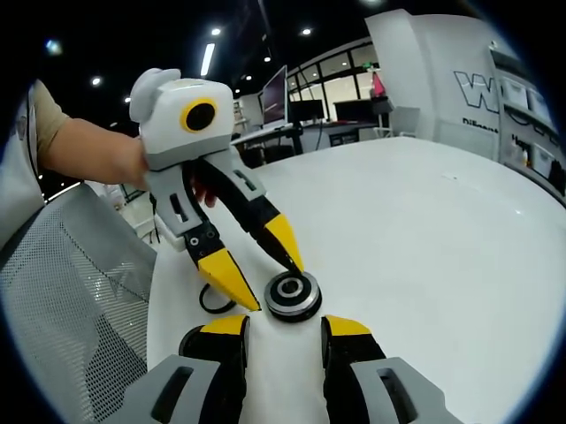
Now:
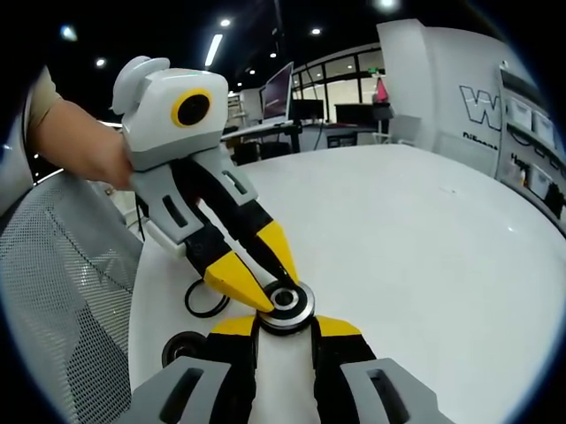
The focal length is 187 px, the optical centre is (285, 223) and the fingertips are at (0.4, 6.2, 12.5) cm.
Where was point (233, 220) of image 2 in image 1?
[243, 214]
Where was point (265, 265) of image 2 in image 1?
[274, 255]
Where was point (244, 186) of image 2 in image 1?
[254, 184]
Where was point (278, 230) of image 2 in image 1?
[284, 223]
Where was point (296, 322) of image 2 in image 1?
[300, 308]
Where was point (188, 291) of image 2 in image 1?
[203, 290]
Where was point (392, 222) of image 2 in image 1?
[394, 212]
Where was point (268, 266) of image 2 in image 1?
[276, 256]
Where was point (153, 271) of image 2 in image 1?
[169, 274]
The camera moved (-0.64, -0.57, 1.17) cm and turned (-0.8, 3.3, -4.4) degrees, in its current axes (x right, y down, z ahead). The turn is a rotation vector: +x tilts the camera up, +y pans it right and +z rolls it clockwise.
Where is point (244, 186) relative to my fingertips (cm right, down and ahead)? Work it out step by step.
Same point in image 1: (254, 184)
Lens distortion: small
With the camera's turn undone = (254, 184) rotated by (0.8, -3.3, 4.4) degrees = (246, 178)
Disparity in y = 178 - 186 = -8 px, too small to triangulate
Estimated depth ≈ 13.5 cm
Right of the camera = (x - centre x) * depth / focal length = (244 - 285) * 13.5 / 187 = -3.0 cm
Down from the camera = (y - centre y) * depth / focal length = (186 - 223) * 13.5 / 187 = -2.7 cm
From the fingertips = (right, down, depth) - fingertips = (-3.0, -2.7, 13.5) - (0.4, 6.2, 12.5) = (-3.4, -8.9, 1.0) cm
Between the fingers? no
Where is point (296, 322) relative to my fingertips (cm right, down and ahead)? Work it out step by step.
Same point in image 1: (300, 308)
Lens distortion: too large to triangulate
Estimated depth ≈ 10.8 cm
Right of the camera ≈ 0.7 cm
Down from the camera ≈ 6.4 cm
From the fingertips = (right, down, depth) - fingertips = (0.7, 6.4, 10.8) - (0.4, 6.2, 12.5) = (0.3, 0.2, -1.7) cm
Between the fingers? yes
